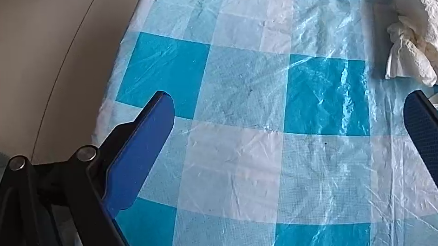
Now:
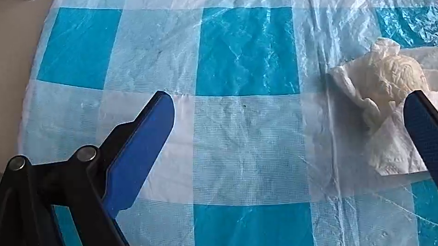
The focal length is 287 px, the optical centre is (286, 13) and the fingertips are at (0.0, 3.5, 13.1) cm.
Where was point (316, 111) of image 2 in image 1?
[381, 150]
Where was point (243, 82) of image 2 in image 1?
[325, 123]
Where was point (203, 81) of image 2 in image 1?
[290, 120]
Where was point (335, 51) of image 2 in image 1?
[398, 102]
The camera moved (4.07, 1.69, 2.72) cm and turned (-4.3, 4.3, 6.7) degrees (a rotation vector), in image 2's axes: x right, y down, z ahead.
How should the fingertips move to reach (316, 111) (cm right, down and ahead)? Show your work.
Match in image 1: (381, 150)
Lens distortion: too large to triangulate
Depth by eye ≈ 14.0 cm
Right of the camera ≈ 1.5 cm
Down from the camera ≈ 5.0 cm
Offset = (right, down, depth) - fingertips = (1.5, 5.0, 14.0) - (0.0, 3.5, 13.1) = (1.5, 1.5, 0.9) cm
Between the fingers? maybe
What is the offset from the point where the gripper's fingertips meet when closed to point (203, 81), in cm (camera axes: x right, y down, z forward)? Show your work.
Match in image 1: (290, 120)
Lens distortion: too large to triangulate
Depth by eye ≈ 14.4 cm
Right of the camera ≈ -4.4 cm
Down from the camera ≈ 3.6 cm
Offset = (right, down, depth) - fingertips = (-4.4, 3.6, 14.4) - (0.0, 3.5, 13.1) = (-4.4, 0.1, 1.3) cm
Between the fingers? maybe
